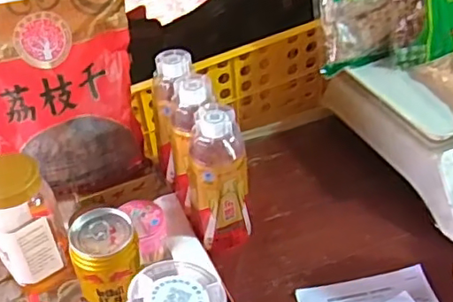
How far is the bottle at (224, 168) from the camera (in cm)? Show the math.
Edge pixels: (215, 102), (223, 250)
Real span ≈ 16.5 cm
Apparent span = √((223 - 215)² + (250 - 102)²) = 148 px
Focal length ≈ 570 px
Depth = focal length · real span / apparent span = 570 · 16.5 / 148 = 63.5 cm
